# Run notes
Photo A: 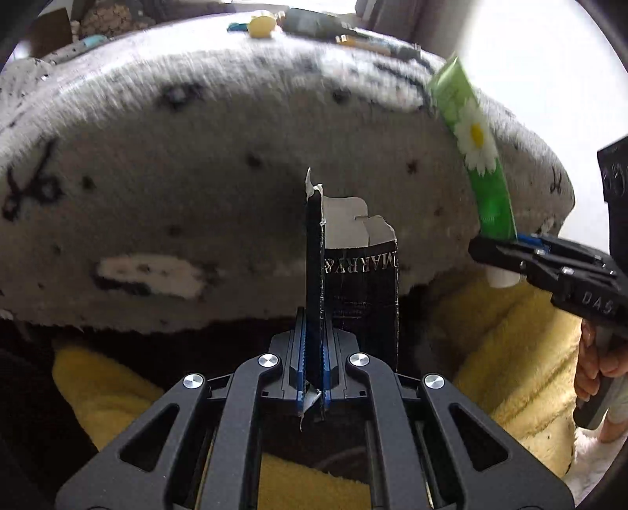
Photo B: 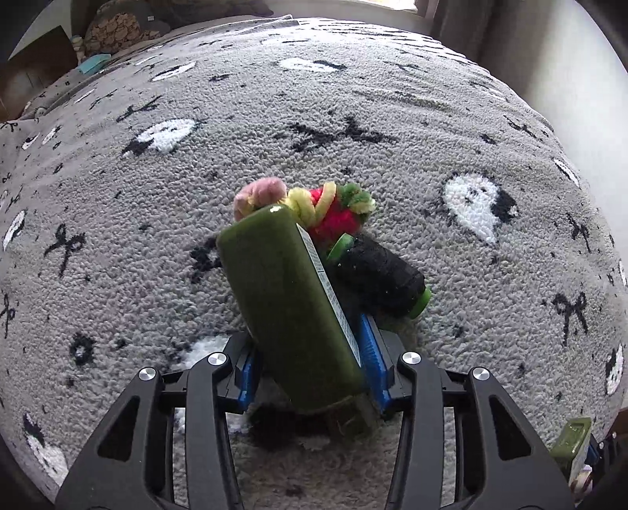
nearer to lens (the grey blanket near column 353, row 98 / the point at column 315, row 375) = The point at column 315, row 375
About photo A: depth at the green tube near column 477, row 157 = 0.127 metres
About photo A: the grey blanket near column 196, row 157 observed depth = 0.106 metres
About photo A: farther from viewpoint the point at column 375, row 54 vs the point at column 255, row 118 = The point at column 375, row 54
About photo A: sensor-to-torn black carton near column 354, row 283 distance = 0.118 metres
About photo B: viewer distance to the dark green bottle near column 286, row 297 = 0.079 metres
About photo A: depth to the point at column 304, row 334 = 0.097 metres
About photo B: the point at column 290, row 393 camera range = 0.081 metres
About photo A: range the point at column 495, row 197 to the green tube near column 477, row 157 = 0.030 metres
